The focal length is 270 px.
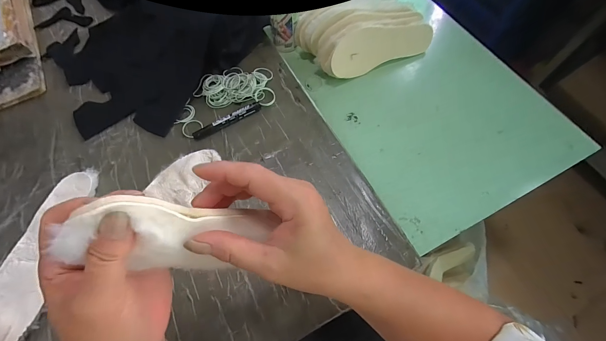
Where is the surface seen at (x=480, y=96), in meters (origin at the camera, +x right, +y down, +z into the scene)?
(0.385, -0.159, 0.583)

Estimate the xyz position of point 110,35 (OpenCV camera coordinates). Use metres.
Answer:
(-0.452, -0.315, 0.631)

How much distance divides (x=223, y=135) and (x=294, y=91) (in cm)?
17.0

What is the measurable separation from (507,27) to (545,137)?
0.962 m

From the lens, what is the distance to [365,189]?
1.522 ft

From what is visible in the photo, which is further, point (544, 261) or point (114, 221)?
point (544, 261)

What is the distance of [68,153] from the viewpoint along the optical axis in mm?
523

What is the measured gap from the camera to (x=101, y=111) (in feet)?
1.814

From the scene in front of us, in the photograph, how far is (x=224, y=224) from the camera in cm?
20.4

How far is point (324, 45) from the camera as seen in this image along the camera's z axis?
1.951 ft

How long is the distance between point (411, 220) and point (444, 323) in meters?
0.258

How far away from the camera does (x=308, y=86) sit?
0.631 metres

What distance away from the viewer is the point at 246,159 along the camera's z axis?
506 millimetres

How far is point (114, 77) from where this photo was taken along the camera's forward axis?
0.578 metres

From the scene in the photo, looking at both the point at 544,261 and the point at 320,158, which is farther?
the point at 544,261

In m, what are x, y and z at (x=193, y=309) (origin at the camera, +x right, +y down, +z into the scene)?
(-0.161, 0.205, 0.398)

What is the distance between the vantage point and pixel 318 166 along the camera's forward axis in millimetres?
492

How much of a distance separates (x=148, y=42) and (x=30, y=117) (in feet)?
0.955

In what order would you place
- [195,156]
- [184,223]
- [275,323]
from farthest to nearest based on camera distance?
[195,156] → [275,323] → [184,223]

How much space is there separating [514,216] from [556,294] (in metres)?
0.371

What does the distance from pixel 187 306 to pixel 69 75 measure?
1.913 ft

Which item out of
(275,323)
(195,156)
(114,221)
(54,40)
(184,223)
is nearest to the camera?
(114,221)
